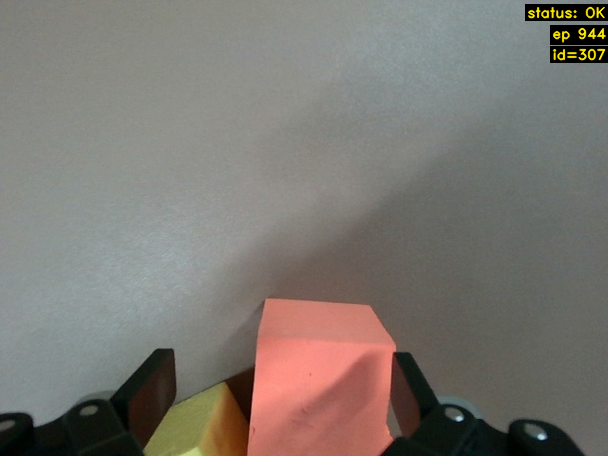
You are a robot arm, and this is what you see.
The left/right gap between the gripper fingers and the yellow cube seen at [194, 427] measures 0.05 m left.
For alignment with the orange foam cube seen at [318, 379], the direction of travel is right.
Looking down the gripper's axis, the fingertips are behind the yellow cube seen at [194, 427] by 0.02 m.
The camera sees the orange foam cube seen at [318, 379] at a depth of 0.16 m.
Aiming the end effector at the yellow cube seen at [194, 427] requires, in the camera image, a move down.
